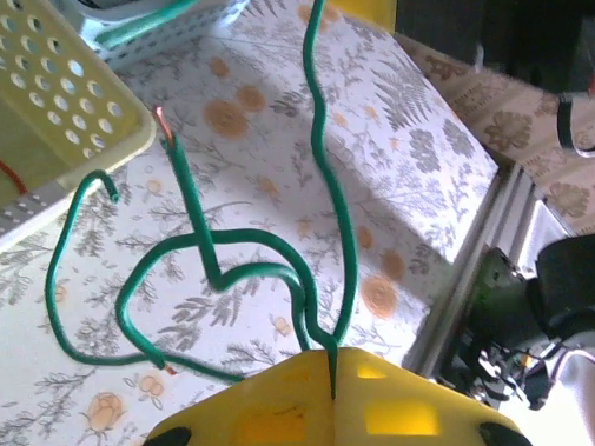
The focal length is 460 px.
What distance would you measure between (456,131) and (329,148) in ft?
0.833

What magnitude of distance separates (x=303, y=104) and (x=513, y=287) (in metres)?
0.271

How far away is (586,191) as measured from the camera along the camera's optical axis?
0.644 meters

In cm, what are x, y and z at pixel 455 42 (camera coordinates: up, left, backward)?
(5.9, -5.2, -14.5)

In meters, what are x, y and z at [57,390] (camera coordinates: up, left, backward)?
(-0.087, 0.125, -0.248)

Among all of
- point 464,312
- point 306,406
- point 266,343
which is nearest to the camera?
point 306,406

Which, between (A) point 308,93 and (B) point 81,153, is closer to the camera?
(B) point 81,153

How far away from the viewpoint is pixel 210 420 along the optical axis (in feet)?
0.223

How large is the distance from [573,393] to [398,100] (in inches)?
15.82

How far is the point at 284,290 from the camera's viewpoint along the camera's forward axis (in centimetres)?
35.3

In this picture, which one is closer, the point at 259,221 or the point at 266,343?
the point at 266,343

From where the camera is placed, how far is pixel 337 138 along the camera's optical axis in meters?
0.461

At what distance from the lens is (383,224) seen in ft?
1.464

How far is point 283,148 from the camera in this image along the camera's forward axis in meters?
0.413

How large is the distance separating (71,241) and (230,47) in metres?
0.239

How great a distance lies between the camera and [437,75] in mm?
672

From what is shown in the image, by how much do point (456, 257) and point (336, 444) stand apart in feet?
1.523

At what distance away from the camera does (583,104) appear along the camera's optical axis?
582 millimetres

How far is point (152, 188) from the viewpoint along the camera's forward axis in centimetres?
32.5

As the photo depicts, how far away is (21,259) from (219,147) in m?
0.163

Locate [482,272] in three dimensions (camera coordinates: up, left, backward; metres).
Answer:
(-0.055, -0.205, -0.497)

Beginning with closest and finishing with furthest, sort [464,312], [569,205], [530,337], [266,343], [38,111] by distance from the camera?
[38,111] → [266,343] → [530,337] → [464,312] → [569,205]

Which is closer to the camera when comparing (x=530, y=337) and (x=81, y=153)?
(x=81, y=153)
